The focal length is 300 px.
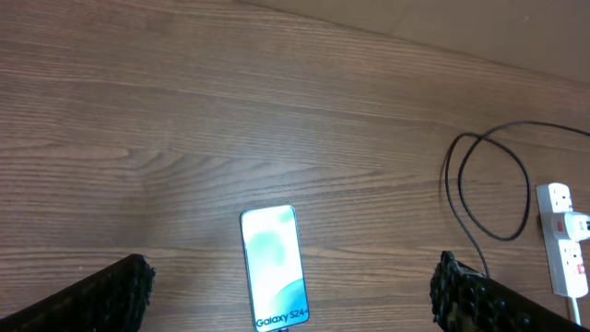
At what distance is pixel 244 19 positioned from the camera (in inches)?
18.59

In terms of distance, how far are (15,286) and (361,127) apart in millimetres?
491

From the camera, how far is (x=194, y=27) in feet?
1.457

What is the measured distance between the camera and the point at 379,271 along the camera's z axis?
0.457 m

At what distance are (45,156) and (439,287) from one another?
43.6cm

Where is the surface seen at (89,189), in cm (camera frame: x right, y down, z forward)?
(-25.2, 2.8, 36.3)

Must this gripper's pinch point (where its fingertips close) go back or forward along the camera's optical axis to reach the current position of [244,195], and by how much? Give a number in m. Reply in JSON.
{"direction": "forward", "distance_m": 0.323}

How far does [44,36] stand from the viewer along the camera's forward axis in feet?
1.250

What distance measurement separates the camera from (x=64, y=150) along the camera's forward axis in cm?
36.3

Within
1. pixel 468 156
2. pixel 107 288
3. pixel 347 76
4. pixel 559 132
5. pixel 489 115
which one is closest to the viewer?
pixel 107 288

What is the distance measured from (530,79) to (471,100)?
0.196m

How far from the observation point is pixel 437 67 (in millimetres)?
577

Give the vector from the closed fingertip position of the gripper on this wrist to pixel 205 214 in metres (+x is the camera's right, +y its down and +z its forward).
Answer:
(-0.119, 0.030, 0.302)

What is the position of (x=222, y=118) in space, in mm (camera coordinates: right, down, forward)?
(-105, -69, 430)

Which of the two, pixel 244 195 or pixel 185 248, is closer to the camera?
pixel 185 248

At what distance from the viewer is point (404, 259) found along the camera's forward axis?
1.556 ft

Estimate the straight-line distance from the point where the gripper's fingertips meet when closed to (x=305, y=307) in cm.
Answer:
34.8

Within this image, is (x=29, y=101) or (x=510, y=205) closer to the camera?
(x=29, y=101)

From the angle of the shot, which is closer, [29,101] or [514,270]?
[29,101]

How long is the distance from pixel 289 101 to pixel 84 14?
303 mm

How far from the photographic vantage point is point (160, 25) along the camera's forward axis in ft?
1.409

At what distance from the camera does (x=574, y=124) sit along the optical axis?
0.671m

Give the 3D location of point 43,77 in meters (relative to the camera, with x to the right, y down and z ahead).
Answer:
(-0.316, -0.111, 0.372)

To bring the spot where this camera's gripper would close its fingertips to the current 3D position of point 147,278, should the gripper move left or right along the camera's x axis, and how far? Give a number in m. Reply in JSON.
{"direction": "left", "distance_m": 0.047}

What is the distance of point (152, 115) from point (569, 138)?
2.745 ft

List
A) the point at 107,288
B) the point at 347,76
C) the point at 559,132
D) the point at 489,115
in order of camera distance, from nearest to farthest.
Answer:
the point at 107,288 → the point at 347,76 → the point at 489,115 → the point at 559,132

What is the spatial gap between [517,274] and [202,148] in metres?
0.590
